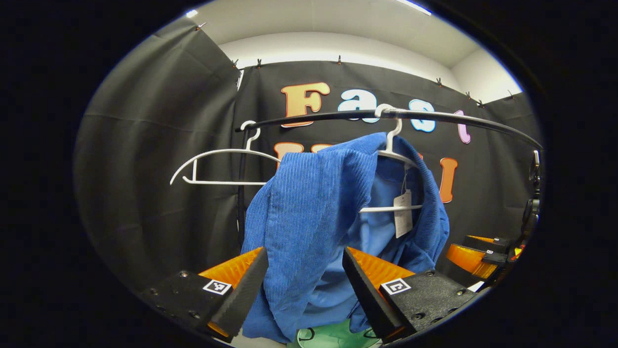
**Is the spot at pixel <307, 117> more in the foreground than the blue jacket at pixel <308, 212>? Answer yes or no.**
No

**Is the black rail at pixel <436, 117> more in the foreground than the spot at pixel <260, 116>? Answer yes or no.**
Yes

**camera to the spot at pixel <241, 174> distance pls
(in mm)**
377 millimetres

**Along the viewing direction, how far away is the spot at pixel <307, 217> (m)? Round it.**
0.17 metres

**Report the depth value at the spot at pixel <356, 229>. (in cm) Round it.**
24 centimetres

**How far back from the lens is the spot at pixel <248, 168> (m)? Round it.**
0.78 metres

